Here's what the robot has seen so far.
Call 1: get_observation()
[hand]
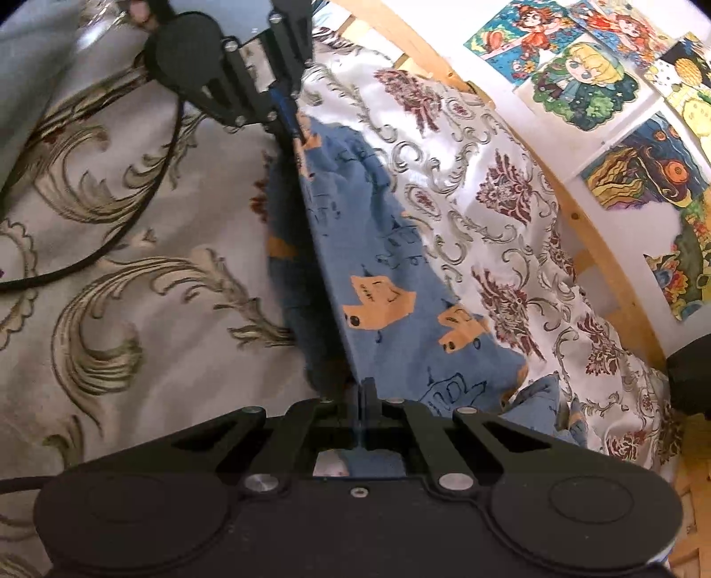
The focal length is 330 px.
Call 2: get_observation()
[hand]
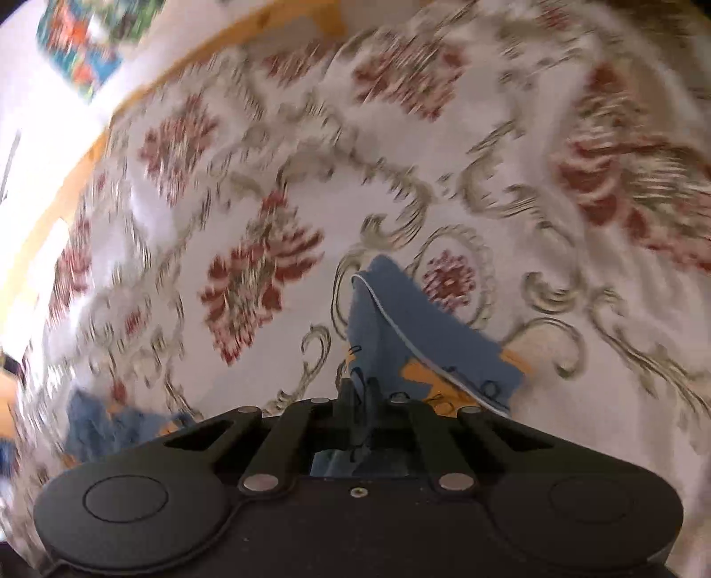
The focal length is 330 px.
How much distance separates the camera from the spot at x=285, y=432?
~73 millimeters
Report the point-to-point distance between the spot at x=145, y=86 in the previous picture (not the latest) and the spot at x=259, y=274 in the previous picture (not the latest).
~152 millimeters
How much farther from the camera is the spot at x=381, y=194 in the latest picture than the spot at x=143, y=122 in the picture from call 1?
160 millimeters
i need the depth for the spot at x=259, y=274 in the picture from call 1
~195 millimeters
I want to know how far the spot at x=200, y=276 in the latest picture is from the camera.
~373 millimeters
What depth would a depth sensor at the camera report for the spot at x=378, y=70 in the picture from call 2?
~314 millimeters
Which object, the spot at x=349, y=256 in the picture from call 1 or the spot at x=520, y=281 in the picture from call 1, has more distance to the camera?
the spot at x=520, y=281 in the picture from call 1
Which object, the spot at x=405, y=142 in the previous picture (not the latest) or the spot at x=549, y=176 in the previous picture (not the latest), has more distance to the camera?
the spot at x=549, y=176 in the previous picture (not the latest)
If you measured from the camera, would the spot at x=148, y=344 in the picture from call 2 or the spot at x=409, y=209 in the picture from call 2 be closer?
the spot at x=409, y=209 in the picture from call 2
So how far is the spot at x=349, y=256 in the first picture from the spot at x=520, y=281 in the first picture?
~411 millimeters
